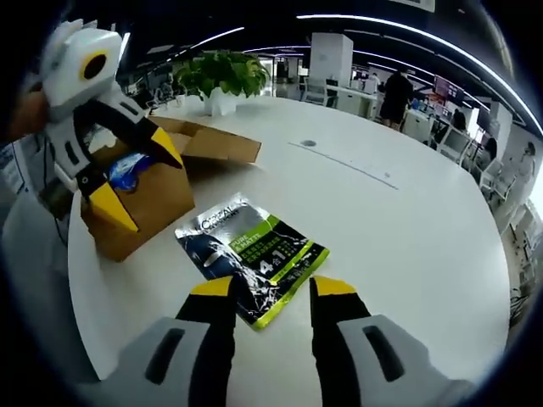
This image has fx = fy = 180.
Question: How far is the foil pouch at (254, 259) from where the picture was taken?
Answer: 7.5 in

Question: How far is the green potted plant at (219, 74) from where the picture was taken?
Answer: 20.3 in

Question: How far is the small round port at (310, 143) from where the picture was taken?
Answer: 17.4 in

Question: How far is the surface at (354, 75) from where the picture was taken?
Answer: 172.7 in

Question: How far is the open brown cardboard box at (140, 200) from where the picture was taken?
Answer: 6.8 in

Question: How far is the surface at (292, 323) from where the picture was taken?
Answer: 5.4 in

